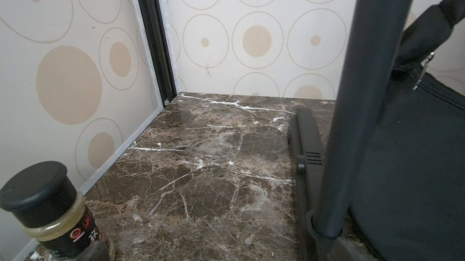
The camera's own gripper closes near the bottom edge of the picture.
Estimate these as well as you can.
the black bag @ (449, 206) side-to-side offset from the jaws (centimetres) = 17.9 to the right
fingertip plane to the black bag @ (449, 206) (centimetres) = 6.9
forward gripper travel left to the spice jar @ (40, 195) (centimetres) = 5.1
L/R of the spice jar @ (40, 195) w.r.t. gripper = left
